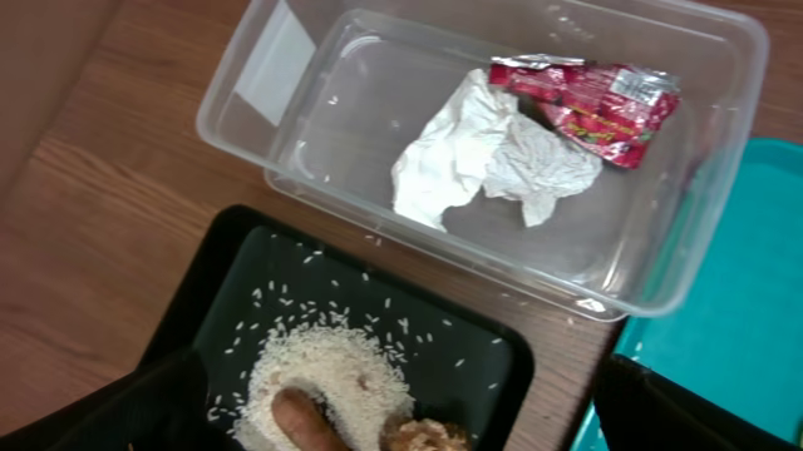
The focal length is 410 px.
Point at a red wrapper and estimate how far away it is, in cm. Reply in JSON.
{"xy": [606, 104], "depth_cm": 30.8}
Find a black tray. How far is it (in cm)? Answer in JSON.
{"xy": [255, 251], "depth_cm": 36.0}
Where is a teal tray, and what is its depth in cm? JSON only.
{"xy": [723, 346], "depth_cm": 28.6}
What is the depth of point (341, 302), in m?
0.34
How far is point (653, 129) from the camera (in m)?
0.30
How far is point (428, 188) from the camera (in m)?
0.32
